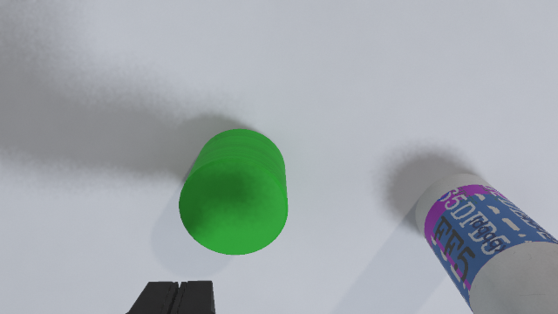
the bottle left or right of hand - Right
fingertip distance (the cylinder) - 5.3 centimetres
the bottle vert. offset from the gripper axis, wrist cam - 0.4 centimetres up
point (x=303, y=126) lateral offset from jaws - 4.8 centimetres right
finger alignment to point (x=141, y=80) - 3.7 centimetres left; 6.4 centimetres up
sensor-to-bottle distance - 16.7 centimetres
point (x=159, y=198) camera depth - 22.8 centimetres
